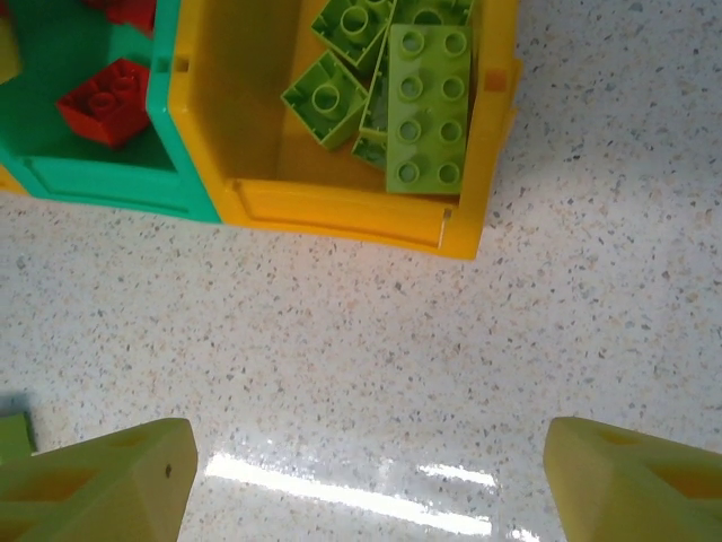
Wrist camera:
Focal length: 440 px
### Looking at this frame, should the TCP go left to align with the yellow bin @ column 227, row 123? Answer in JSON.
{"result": true}

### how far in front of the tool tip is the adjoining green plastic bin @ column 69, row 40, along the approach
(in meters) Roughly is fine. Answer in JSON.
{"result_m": 0.20}

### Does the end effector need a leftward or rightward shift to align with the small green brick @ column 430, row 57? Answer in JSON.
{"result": "right"}

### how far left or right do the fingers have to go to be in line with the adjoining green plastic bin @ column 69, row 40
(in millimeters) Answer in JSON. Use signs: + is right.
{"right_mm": -162}

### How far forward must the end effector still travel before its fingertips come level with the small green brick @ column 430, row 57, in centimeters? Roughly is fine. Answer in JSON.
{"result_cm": 12}

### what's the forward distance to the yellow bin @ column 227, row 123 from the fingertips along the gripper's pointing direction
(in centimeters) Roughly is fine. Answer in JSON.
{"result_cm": 13}

